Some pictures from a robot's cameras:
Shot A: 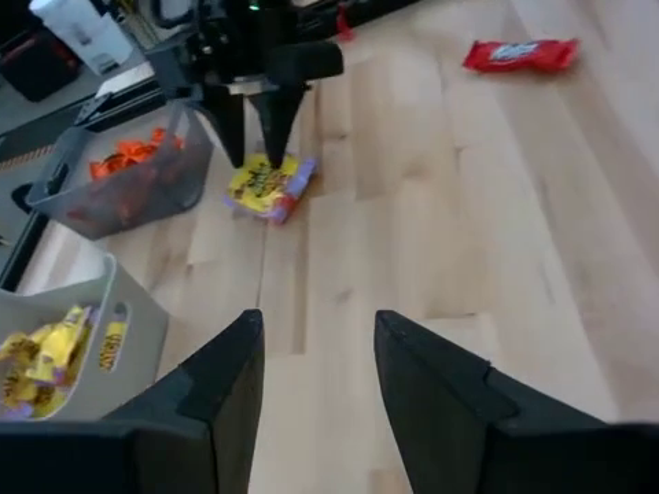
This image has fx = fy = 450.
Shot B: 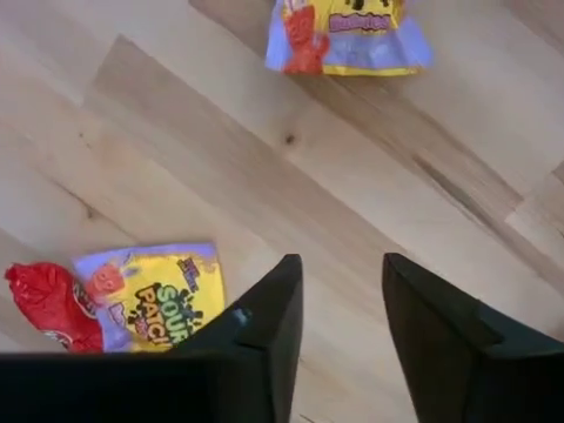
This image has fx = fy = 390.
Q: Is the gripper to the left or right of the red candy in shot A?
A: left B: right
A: A
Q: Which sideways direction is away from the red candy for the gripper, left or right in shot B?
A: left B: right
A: B
